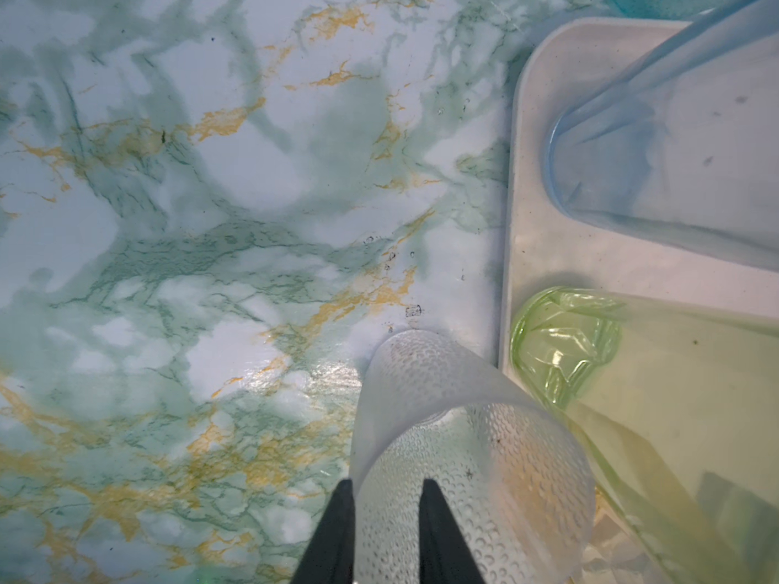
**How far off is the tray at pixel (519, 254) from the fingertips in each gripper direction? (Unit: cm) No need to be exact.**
7 to the right / 1 up / 12 forward

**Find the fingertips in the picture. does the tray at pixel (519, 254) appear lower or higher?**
higher

